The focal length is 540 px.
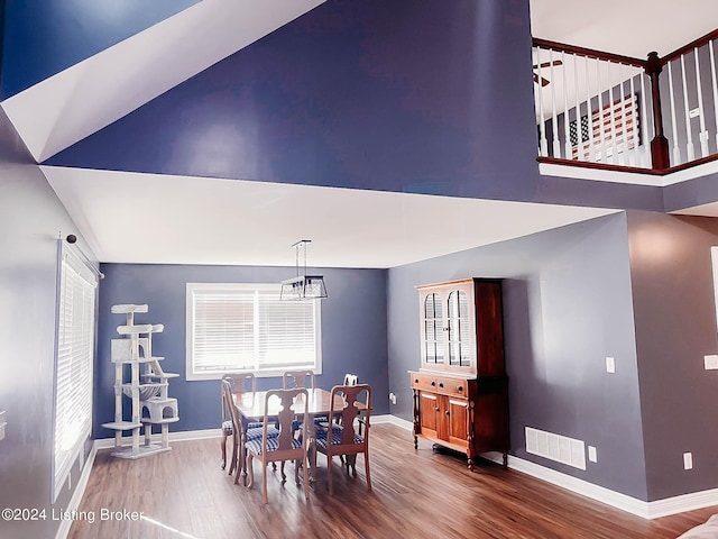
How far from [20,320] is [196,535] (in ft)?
7.57

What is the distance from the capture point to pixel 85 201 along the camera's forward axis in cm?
346

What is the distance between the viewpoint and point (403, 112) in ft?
11.8

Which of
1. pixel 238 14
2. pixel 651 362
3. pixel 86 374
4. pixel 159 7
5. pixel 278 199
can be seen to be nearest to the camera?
pixel 159 7

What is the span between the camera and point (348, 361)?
315 inches

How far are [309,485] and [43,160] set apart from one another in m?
3.47

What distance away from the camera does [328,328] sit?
7961mm

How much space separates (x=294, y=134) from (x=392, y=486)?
3.30m

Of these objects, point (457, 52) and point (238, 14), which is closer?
point (238, 14)

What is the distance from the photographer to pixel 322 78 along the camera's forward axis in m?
3.39

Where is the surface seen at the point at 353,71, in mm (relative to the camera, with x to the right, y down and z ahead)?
(-33, -1281, 3486)

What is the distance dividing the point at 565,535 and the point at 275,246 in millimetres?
3661

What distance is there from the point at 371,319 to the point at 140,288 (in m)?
3.30

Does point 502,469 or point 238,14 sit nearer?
point 238,14

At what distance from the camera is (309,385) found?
7.72m

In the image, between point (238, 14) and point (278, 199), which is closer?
point (238, 14)

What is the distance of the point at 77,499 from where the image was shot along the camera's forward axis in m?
4.51

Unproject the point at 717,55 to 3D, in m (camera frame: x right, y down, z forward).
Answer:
(3.32, -1.98, 5.00)

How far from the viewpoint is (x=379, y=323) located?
8.22 meters

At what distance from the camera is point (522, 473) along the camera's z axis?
5.20 m

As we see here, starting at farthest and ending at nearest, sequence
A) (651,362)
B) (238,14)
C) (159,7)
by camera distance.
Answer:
(651,362) → (238,14) → (159,7)

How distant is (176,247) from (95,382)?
7.29 ft

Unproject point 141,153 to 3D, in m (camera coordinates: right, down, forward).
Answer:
(-1.16, -0.62, 2.89)
